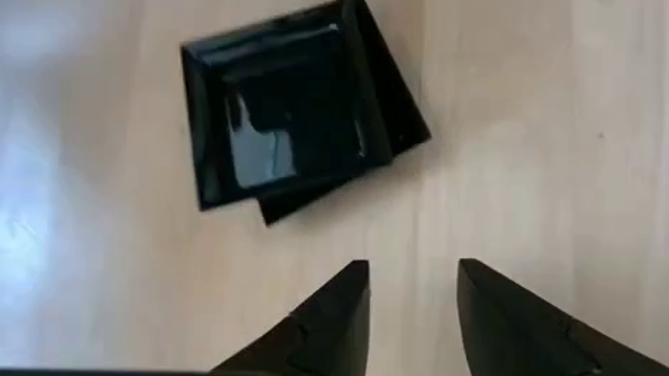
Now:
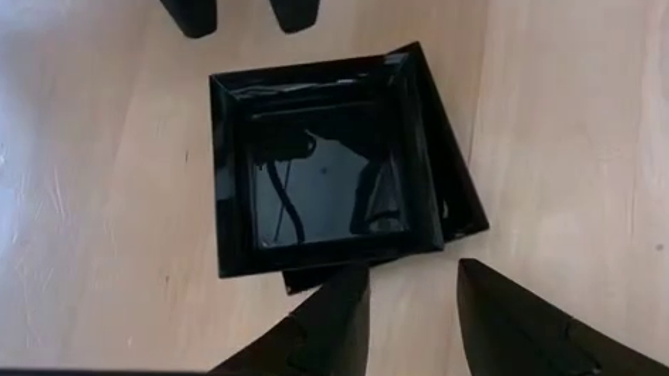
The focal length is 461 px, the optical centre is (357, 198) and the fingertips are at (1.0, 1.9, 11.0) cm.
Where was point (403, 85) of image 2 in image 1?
[348, 31]
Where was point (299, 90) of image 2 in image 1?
[261, 47]
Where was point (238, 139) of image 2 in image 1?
[213, 98]
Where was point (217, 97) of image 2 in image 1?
[187, 65]
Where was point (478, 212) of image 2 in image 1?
[422, 128]
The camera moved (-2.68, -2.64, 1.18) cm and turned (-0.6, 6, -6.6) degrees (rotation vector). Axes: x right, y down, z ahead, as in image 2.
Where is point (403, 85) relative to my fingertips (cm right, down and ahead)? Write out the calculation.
In image 1: (348, 31)
Lens distortion: small
Without the rotation = (348, 31) rotated by (0.6, -6, 6.6) degrees = (319, 22)
Shift in x = 319 - 403 = -84 px
Pixels from centre = 319 - 357 = -38 px
Depth = (focal length * move right - pixels from centre * move ahead) / shift = (461 * (-2.68) - (-38) * 1.18) / (-84) = (-1235.48 - (-44.84)) / (-84) = -1190.64 / (-84) = 14.2 cm
Right of the camera = (x - centre x) * depth / focal length = (403 - 357) * 14.2 / 461 = 1.4 cm
Down from the camera = (y - centre y) * depth / focal length = (85 - 198) * 14.2 / 461 = -3.5 cm
Offset = (right, down, depth) - fingertips = (1.4, -3.5, 14.2) - (1.0, 1.9, 11.0) = (0.4, -5.4, 3.2) cm
Is that point where the fingertips would close? no
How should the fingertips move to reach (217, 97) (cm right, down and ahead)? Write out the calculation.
In image 1: (187, 65)
Lens distortion: small
Without the rotation = (187, 65) rotated by (0.6, -6, 6.6) degrees = (147, 31)
Shift in x = 147 - 217 = -70 px
Pixels from centre = 147 - 357 = -210 px
Depth = (focal length * move right - pixels from centre * move ahead) / shift = (461 * (-2.68) - (-210) * 1.18) / (-70) = (-1235.48 - (-247.8)) / (-70) = -987.68 / (-70) = 14.1 cm
Right of the camera = (x - centre x) * depth / focal length = (217 - 357) * 14.1 / 461 = -4.3 cm
Down from the camera = (y - centre y) * depth / focal length = (97 - 198) * 14.1 / 461 = -3.1 cm
Offset = (right, down, depth) - fingertips = (-4.3, -3.1, 14.1) - (1.0, 1.9, 11.0) = (-5.3, -5.0, 3.1) cm
Is that point where the fingertips would close? no
